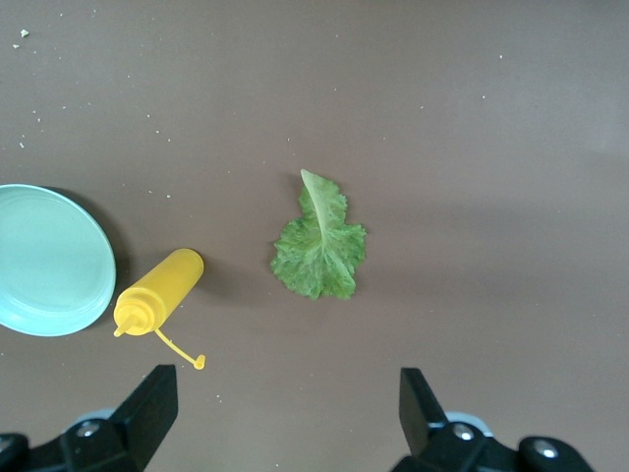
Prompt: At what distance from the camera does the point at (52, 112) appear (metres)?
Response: 0.440 metres

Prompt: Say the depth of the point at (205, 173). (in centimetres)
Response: 46.1 centimetres

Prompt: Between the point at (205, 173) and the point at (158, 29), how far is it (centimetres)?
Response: 16.4 centimetres

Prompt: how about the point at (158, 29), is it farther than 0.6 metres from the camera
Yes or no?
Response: no

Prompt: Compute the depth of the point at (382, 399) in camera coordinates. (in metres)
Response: 0.554 metres

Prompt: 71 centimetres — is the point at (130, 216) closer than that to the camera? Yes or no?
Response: yes

